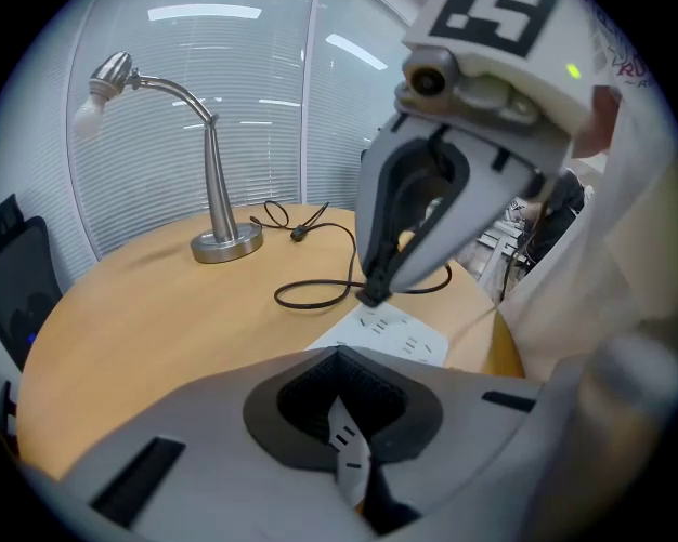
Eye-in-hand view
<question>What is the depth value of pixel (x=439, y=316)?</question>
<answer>Its depth is about 184 millimeters.</answer>
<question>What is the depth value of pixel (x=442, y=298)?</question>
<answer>Its depth is about 214 millimeters.</answer>
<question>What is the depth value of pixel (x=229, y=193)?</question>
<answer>Its depth is about 601 millimeters.</answer>
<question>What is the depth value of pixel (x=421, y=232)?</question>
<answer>Its depth is about 78 millimeters.</answer>
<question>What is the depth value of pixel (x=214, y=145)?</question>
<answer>Its depth is about 193 millimeters.</answer>
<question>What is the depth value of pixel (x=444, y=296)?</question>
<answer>Its depth is about 216 millimeters.</answer>
